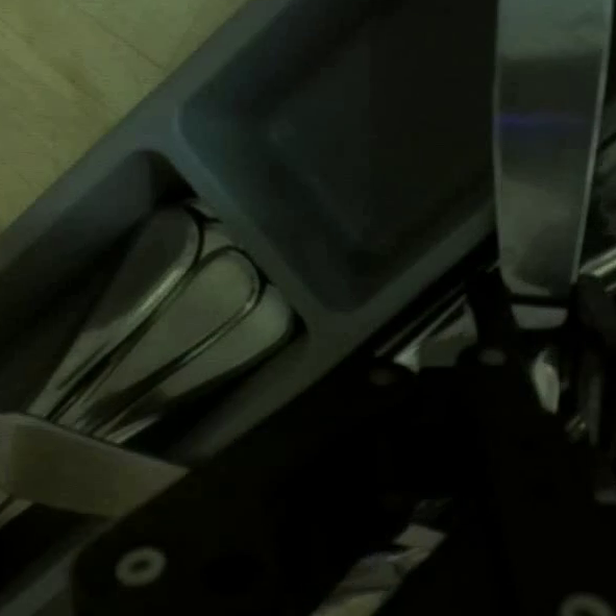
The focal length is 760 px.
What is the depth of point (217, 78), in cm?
17.5
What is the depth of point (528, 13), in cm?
12.5
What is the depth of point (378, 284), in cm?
18.2
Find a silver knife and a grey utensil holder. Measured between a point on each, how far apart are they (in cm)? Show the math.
Silver knife: at (556, 75), depth ≈ 12.9 cm
Grey utensil holder: at (328, 339), depth ≈ 17.4 cm
Gap across the image ≈ 6.5 cm
Depth gap = 17.4 − 12.9 = 4.5 cm
Total distance = √(gap across the image² + depth gap²) = √(6.5² + 4.5²) = 7.9 cm
